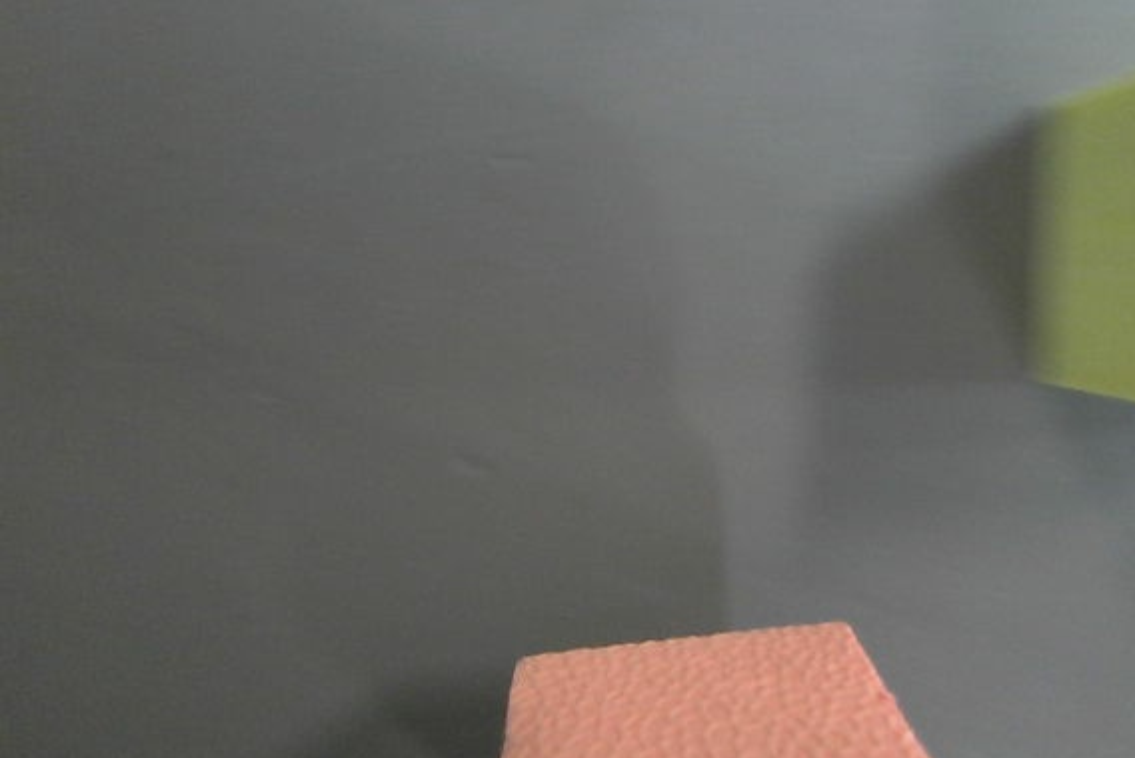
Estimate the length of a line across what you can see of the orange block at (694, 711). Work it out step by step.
True span ~ 5.8 cm
Edges: (508, 711), (898, 711)
Span in the image = 898 - 508 = 390 px
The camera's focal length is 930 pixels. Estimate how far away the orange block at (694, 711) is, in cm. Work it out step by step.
Distance from the camera = focal length * true span / span in the image = 930 * 5.8 / 390 = 13.8 cm
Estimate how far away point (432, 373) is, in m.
0.199
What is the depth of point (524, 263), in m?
0.200
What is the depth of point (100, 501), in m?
0.195
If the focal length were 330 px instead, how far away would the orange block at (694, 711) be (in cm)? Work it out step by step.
Distance from the camera = focal length * true span / span in the image = 330 * 5.8 / 390 = 4.9 cm
